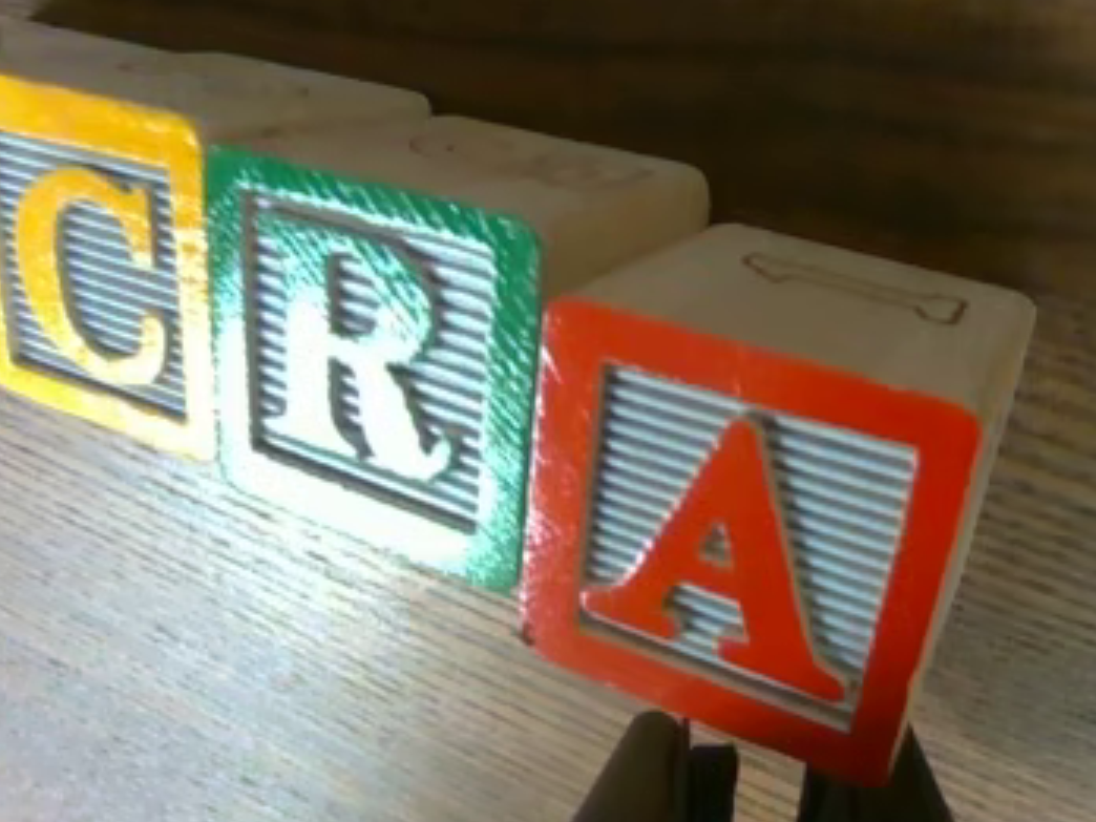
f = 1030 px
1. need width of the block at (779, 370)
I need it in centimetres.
3.0 cm
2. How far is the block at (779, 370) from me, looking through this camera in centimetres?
6.4 cm
